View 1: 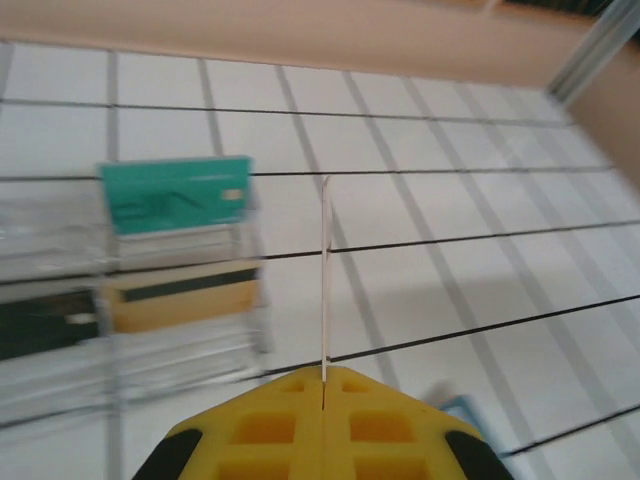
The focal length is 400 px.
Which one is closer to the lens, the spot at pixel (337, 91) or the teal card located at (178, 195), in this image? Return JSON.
{"answer": "teal card located at (178, 195)"}
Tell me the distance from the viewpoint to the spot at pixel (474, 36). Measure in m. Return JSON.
{"answer_m": 0.603}
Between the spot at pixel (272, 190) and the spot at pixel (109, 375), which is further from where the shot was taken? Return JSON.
{"answer": "spot at pixel (272, 190)"}
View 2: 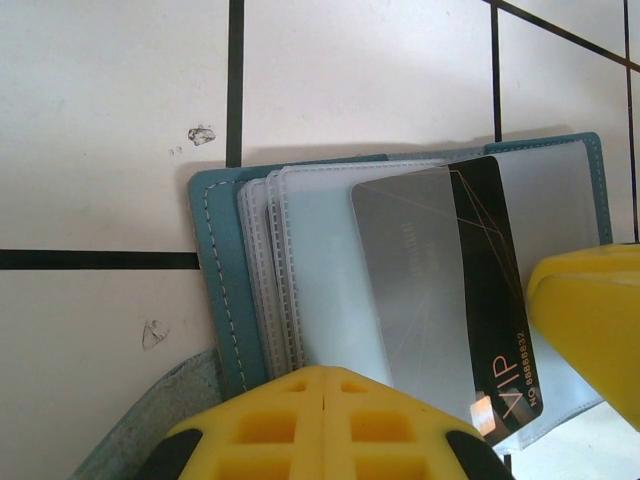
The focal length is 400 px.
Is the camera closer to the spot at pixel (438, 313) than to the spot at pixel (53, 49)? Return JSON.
{"answer": false}
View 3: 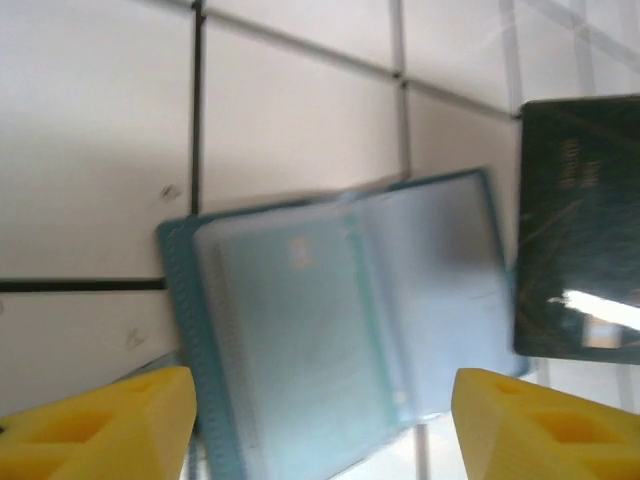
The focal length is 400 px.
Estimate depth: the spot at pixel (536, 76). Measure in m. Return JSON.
{"answer_m": 0.264}
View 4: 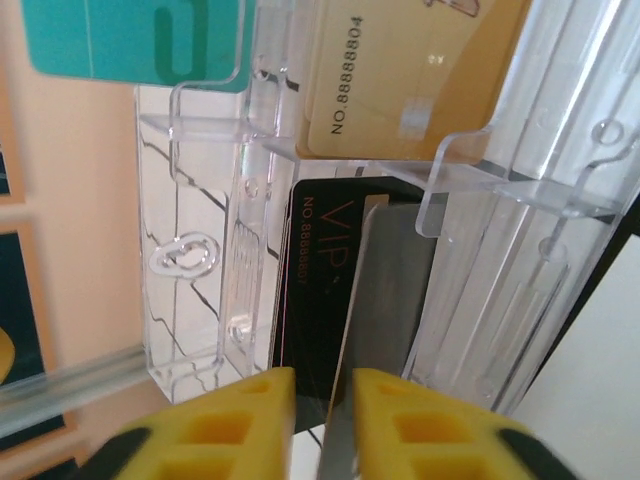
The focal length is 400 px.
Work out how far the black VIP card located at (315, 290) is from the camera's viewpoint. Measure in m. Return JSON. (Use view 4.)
{"answer_m": 0.099}
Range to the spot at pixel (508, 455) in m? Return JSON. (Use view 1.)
{"answer_m": 0.306}
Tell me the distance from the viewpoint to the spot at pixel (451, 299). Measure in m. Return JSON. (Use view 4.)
{"answer_m": 0.157}
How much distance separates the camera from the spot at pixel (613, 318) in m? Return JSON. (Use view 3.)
{"answer_m": 0.126}
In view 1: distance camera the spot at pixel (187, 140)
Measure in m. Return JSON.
{"answer_m": 0.407}
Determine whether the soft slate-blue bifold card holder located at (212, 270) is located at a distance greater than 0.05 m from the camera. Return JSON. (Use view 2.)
{"answer": true}
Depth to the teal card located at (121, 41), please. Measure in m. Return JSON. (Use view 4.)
{"answer_m": 0.104}
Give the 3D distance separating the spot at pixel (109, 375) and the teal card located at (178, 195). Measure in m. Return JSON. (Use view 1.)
{"answer_m": 0.131}
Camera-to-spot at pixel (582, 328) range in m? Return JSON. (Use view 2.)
{"answer_m": 0.100}
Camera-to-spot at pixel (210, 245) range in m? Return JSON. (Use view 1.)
{"answer_m": 0.343}
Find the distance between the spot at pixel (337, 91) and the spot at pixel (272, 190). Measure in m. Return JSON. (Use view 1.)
{"answer_m": 0.211}
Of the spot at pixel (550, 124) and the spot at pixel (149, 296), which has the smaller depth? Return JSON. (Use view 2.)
{"answer": "spot at pixel (149, 296)"}
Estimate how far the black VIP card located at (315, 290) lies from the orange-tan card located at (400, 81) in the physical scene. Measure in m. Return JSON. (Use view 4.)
{"answer_m": 0.056}
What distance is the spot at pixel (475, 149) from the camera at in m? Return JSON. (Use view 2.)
{"answer_m": 0.138}
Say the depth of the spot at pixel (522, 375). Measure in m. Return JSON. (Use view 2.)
{"answer_m": 0.124}
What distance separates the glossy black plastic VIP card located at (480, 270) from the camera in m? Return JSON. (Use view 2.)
{"answer_m": 0.118}
